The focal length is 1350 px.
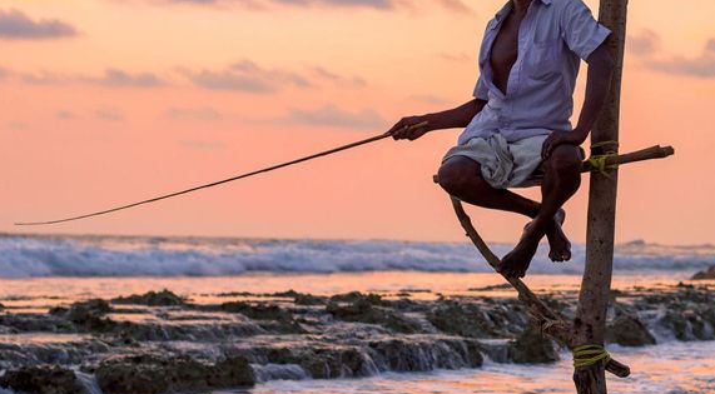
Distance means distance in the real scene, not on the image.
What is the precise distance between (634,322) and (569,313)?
1.43 m

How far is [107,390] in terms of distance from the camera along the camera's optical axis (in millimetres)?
15037

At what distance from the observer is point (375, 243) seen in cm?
7914

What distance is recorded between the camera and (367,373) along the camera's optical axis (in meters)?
17.8

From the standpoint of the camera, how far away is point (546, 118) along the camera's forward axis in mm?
6869

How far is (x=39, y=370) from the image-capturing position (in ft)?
48.0

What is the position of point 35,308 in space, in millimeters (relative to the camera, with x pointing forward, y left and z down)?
(22391, 5272, 1824)

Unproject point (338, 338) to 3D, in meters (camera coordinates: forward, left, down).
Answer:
(19.42, 0.27, 2.03)

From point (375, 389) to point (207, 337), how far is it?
3337 millimetres

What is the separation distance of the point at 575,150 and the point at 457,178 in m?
0.62

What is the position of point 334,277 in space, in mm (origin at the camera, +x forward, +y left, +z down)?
(51472, 853, 3051)

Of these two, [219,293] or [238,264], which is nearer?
[219,293]

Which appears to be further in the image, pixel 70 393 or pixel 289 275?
pixel 289 275

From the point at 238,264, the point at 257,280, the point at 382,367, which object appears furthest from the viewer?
the point at 238,264

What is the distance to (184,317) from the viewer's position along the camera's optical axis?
2058cm

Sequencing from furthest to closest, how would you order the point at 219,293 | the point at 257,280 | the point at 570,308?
the point at 257,280 → the point at 219,293 → the point at 570,308

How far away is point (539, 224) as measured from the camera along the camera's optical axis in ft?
22.4

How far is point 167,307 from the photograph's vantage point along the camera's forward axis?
74.3ft

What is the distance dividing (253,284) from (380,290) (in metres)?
6.64

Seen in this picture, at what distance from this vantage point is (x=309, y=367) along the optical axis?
17.3 meters

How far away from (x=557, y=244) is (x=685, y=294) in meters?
25.0

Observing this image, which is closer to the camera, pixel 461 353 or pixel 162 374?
pixel 162 374

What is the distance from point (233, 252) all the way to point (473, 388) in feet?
142
